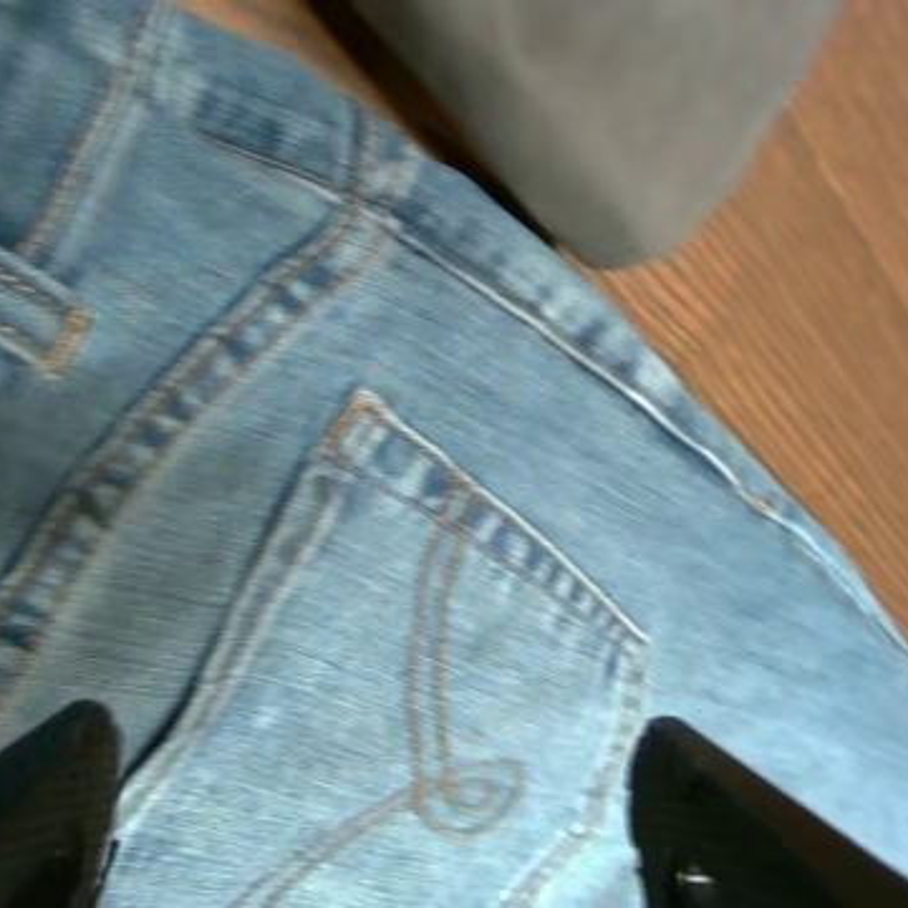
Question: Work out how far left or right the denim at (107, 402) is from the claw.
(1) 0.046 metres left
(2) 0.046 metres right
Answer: (1) 0.046 metres left

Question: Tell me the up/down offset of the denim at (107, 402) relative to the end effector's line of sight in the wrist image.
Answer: 0.019 metres up

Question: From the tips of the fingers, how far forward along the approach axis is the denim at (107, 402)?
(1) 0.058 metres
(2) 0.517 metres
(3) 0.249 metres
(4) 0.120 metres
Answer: (1) 0.058 metres

